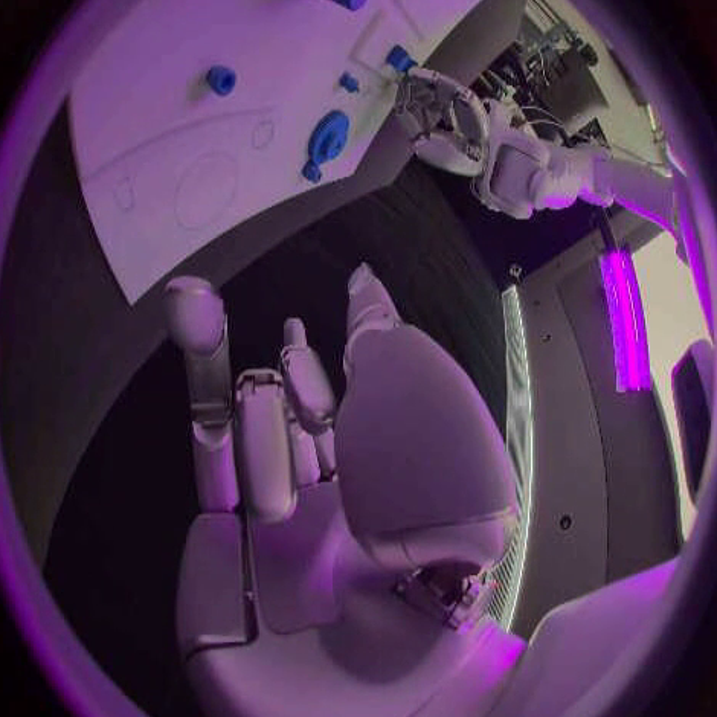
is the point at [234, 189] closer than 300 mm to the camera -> yes
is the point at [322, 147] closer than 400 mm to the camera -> yes
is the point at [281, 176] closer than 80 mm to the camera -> no
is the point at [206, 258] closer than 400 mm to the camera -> yes
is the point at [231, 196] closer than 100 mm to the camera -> no
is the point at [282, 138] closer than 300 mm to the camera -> yes
